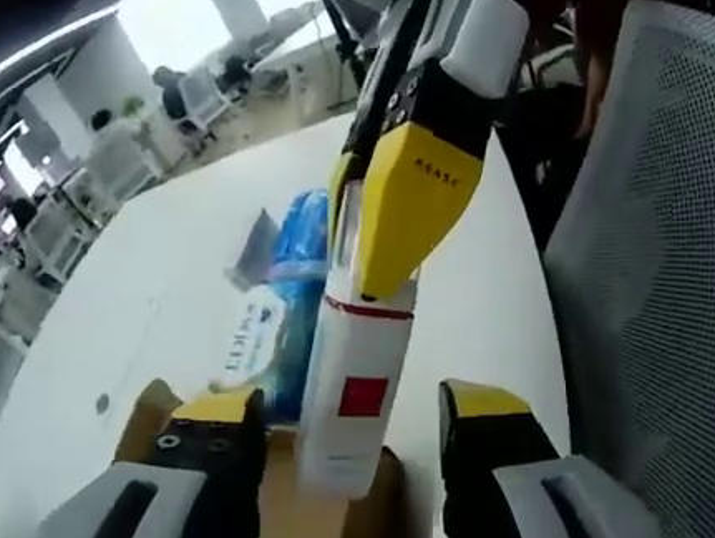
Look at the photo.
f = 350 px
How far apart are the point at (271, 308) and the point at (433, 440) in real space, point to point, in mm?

My estimate is 189 millimetres.

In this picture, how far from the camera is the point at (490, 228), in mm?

380 millimetres from the camera.

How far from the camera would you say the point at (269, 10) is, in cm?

380.7 centimetres.

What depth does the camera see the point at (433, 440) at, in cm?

Roughly 25.9 centimetres.

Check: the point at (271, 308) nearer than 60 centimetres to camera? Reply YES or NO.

YES

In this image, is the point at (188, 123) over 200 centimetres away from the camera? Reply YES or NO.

YES

